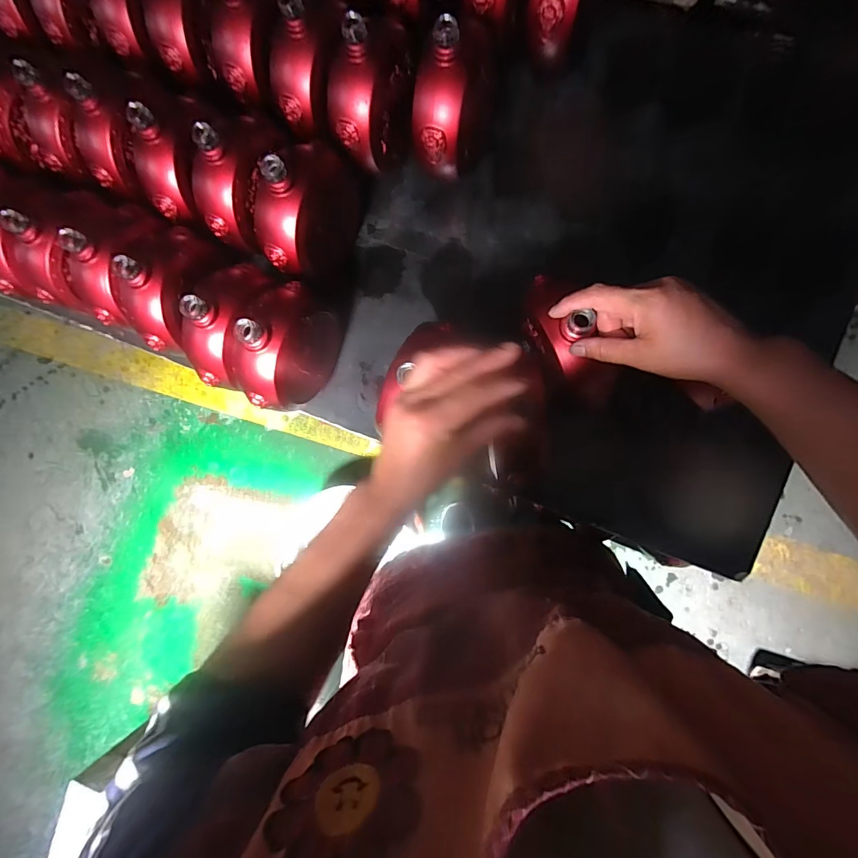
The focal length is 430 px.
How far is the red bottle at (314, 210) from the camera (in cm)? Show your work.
Edge pixels: (310, 143), (311, 279)
Physical size ≈ 15.4 cm
Size in pixels = √((311 - 310)² + (279 - 143)²) = 136 px
Depth = focal length · physical size / size in pixels = 430 · 15.4 / 136 = 48.7 cm
